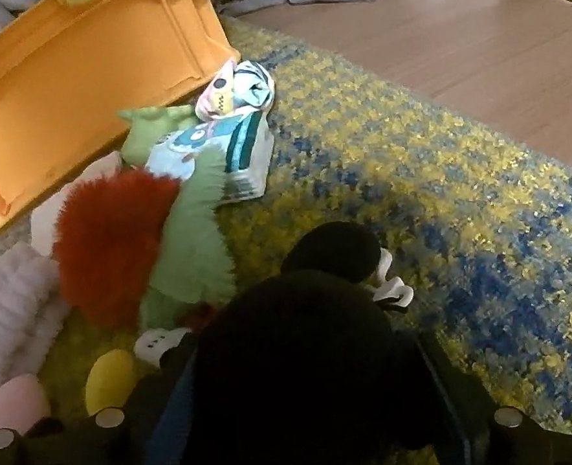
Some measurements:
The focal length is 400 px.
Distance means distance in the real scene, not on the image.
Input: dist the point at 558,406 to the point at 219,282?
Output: 132 mm
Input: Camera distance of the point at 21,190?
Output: 296 mm
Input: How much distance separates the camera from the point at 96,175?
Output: 272 mm
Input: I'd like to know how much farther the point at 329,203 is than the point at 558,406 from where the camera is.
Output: 91 mm
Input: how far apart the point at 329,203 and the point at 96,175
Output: 184 mm
